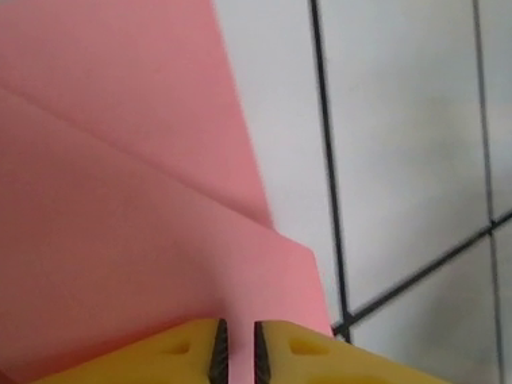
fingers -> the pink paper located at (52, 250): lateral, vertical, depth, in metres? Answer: left by 0.027, up by 0.026, back by 0.008
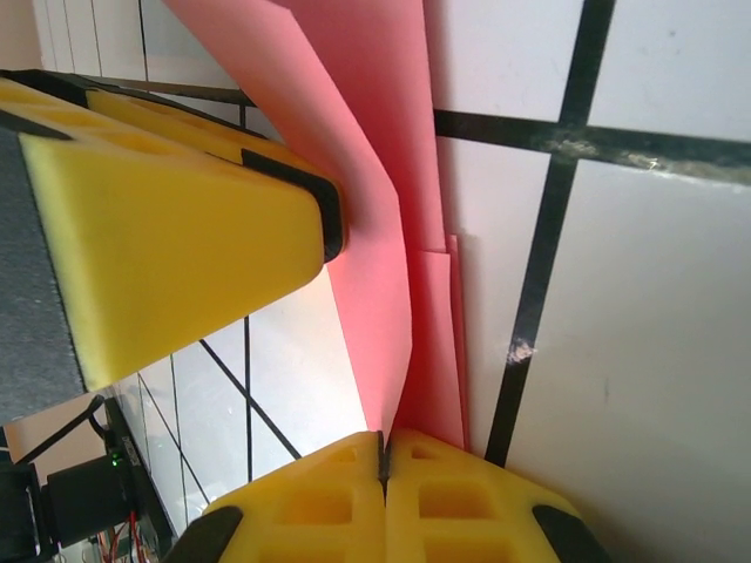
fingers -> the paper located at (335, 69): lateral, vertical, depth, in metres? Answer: left by 0.009, up by 0.070, forward by 0.019
